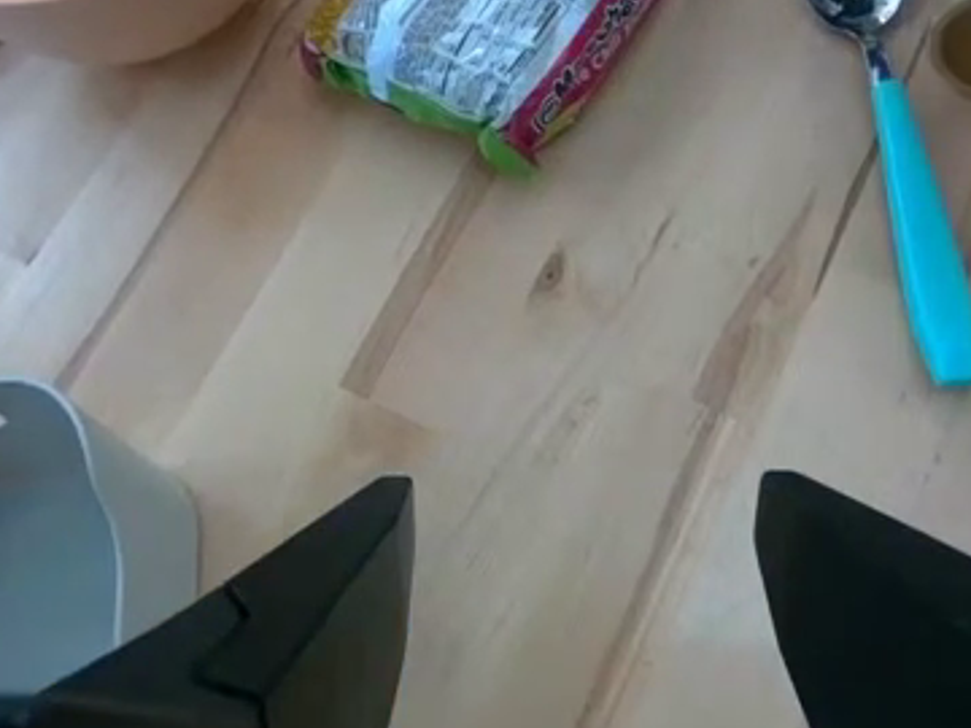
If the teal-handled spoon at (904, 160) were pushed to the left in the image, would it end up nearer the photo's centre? yes
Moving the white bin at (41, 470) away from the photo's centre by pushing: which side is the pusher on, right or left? right
